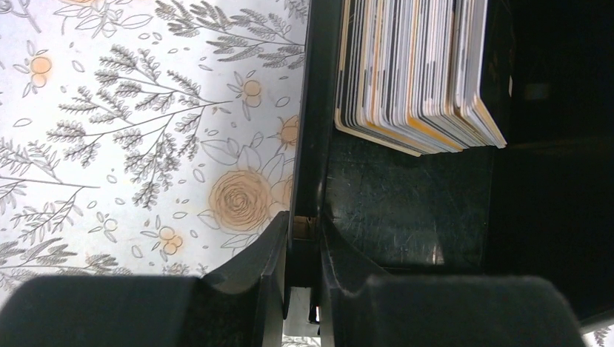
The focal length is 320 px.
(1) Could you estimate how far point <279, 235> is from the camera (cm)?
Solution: 10.9 centimeters
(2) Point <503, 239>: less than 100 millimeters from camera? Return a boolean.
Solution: false
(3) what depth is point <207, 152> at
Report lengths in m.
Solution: 0.203 meters
